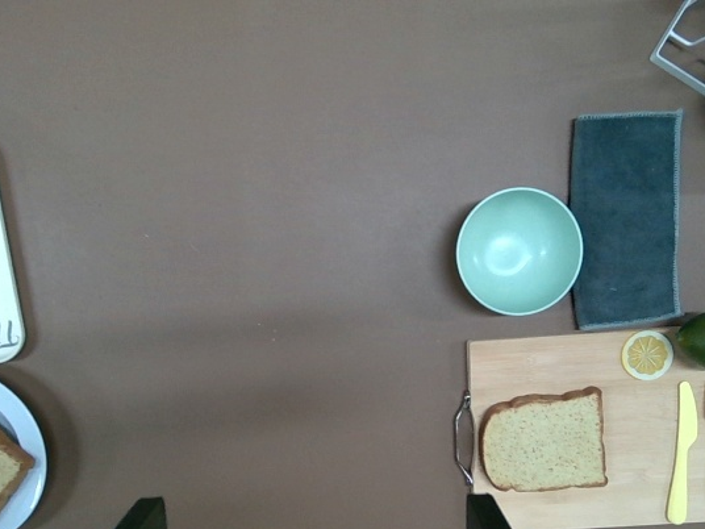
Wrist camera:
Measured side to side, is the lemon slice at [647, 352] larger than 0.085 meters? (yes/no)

No.

